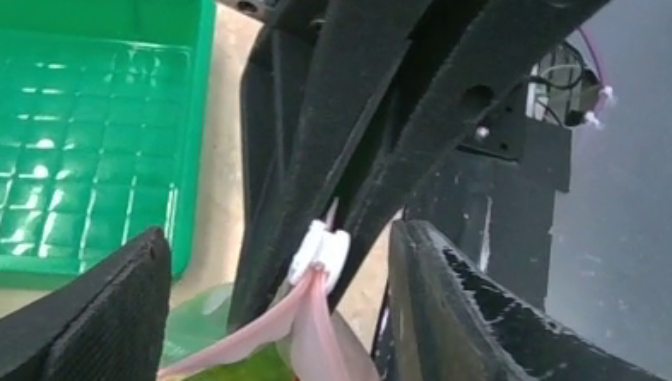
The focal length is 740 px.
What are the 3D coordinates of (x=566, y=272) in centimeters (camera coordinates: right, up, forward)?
(17.0, -5.9, 55.2)

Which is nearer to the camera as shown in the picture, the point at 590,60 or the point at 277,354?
the point at 277,354

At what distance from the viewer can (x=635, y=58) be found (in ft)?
2.235

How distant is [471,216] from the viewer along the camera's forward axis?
0.564 meters

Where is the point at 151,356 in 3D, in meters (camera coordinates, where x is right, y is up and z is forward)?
(-0.032, -0.028, 0.130)

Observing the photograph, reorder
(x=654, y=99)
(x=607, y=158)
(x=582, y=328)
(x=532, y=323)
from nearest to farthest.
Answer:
1. (x=532, y=323)
2. (x=582, y=328)
3. (x=607, y=158)
4. (x=654, y=99)

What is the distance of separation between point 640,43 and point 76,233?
53.4 centimetres

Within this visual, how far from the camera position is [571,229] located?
1.877 ft

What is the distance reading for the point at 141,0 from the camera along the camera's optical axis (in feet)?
1.837

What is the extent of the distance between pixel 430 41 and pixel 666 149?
0.536 m

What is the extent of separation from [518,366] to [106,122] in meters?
0.515

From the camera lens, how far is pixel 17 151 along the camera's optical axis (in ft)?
1.737

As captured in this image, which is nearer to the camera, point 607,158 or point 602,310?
point 602,310

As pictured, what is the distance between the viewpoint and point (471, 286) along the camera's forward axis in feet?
0.365

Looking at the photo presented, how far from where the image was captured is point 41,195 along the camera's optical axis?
516 mm

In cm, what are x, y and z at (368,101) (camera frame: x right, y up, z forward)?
(0.7, 2.0, 16.2)

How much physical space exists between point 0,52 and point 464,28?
20.33 inches

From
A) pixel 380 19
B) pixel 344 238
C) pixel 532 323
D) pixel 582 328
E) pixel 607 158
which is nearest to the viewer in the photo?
pixel 532 323

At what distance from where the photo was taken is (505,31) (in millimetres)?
151

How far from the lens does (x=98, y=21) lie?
57.7 centimetres

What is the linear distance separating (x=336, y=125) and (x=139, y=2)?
445 mm

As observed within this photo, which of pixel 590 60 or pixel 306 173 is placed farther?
pixel 590 60

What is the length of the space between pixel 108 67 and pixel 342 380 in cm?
47.5
